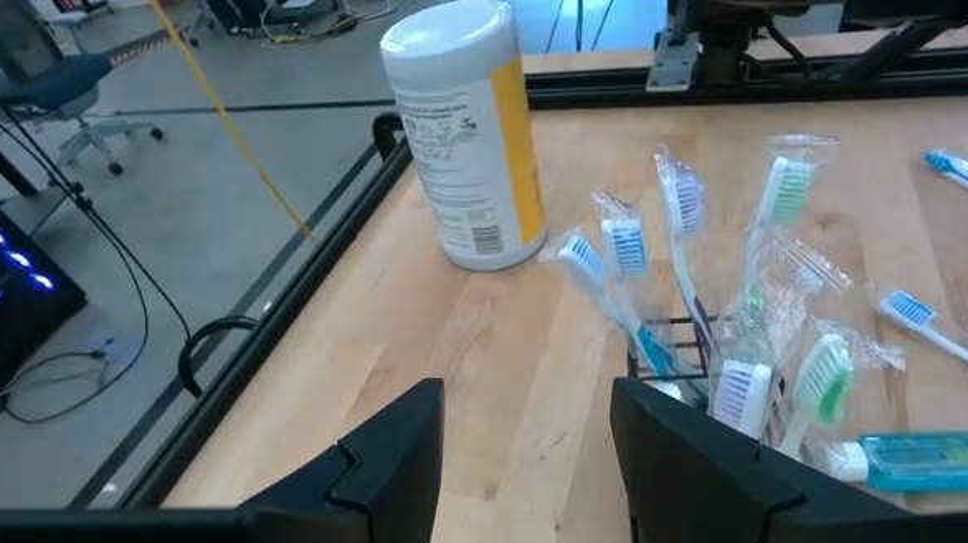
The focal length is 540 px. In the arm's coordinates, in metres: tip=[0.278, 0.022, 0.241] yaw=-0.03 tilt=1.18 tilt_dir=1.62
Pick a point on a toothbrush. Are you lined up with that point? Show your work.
Toothbrush: pixel (825, 373)
Spot straight below the gripper: below the image
Offset right in the image ≈ 0.094 m
Offset up in the image ≈ 0.044 m
Image right, in the arm's axes = (cos(yaw), sin(yaw)) = (cos(-0.03), sin(-0.03)) = (1.000, -0.030)
Image up, in the arm's axes = (-sin(yaw), cos(yaw)) = (0.030, 1.000)
Move = offset right × image right + offset up × image up = 0.094 × (1.000, -0.030) + 0.044 × (0.030, 1.000) = (0.095, 0.041) m
New position = tip + move = (0.278, 0.022) + (0.095, 0.041) = (0.373, 0.063) m
Distance to move = √(0.095² + 0.041²) = 0.103 m
Lined up (within 0.02 m)? 0.103 ≥ 0.02, so no
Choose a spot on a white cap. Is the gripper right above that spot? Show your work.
White cap: pixel (851, 467)
Spot straight below the gripper: below the image
Offset right in the image ≈ 0.167 m
Offset up in the image ≈ 0.091 m
Image right, in the arm's axes = (cos(yaw), sin(yaw)) = (cos(-0.03), sin(-0.03)) = (1.000, -0.030)
Image up, in the arm's axes = (-sin(yaw), cos(yaw)) = (0.030, 1.000)
Move = offset right × image right + offset up × image up = 0.167 × (1.000, -0.030) + 0.091 × (0.030, 1.000) = (0.170, 0.086) m
New position = tip + move = (0.278, 0.022) + (0.170, 0.086) = (0.448, 0.108) m
Distance to move = √(0.170² + 0.086²) = 0.191 m
Lined up (within 0.02 m)? 0.191 ≥ 0.02, so no
